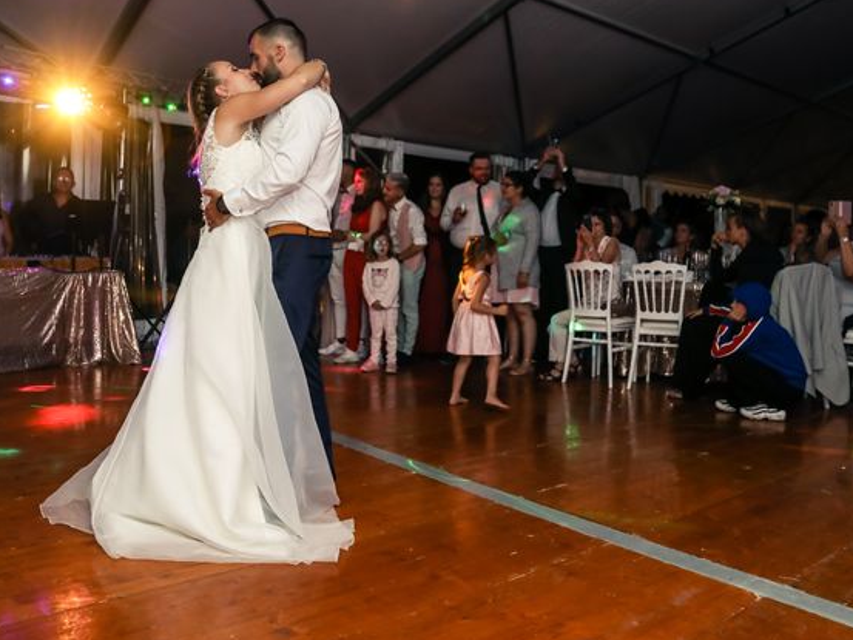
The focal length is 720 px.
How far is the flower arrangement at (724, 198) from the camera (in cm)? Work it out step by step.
Edge pixels: (708, 198), (740, 198)
Real size ≈ 24.2 cm
Apparent size = 740 - 708 = 32 px
Depth = focal length * real size / apparent size = 720 * 24.2 / 32 = 544.5 cm
